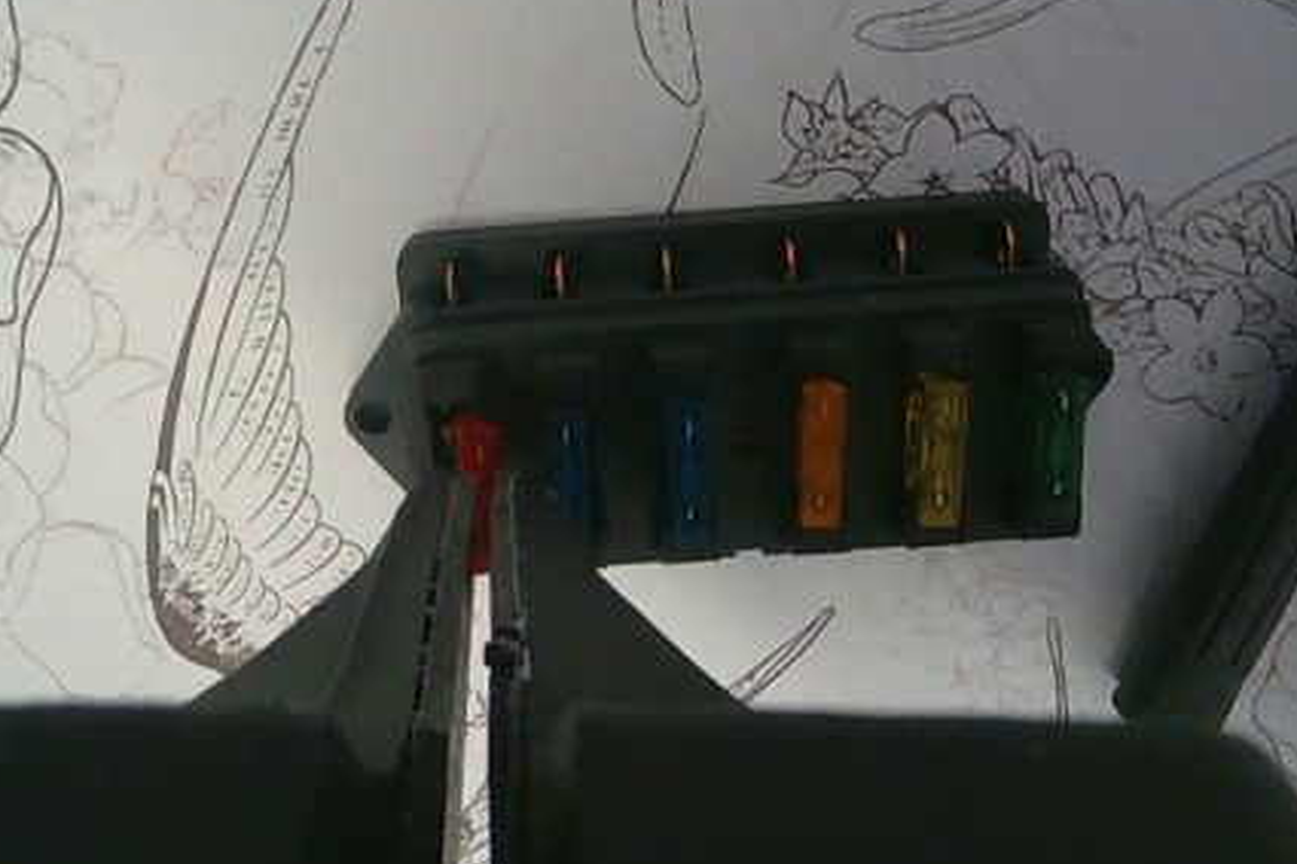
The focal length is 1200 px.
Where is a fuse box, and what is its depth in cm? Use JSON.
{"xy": [840, 377], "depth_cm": 15.6}
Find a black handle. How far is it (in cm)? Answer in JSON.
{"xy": [1200, 639], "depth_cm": 18.5}
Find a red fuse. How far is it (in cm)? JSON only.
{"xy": [474, 432], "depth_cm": 15.6}
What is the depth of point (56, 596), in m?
0.202
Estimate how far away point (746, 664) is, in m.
0.202
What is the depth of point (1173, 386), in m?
0.186
